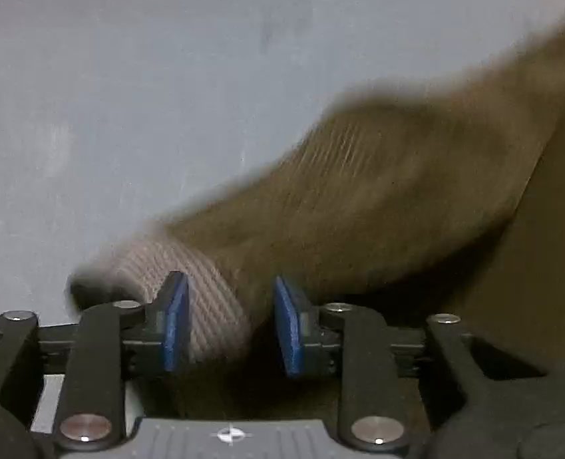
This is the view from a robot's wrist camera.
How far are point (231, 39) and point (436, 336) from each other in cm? 57.8 cm.
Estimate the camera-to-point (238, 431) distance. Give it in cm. 6.5 cm.
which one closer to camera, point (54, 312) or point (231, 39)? Point (54, 312).
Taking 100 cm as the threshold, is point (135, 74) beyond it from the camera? No.
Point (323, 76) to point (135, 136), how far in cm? 23.5 cm.
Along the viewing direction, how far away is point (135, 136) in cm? 45.9 cm.
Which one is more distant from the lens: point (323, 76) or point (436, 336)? Point (323, 76).
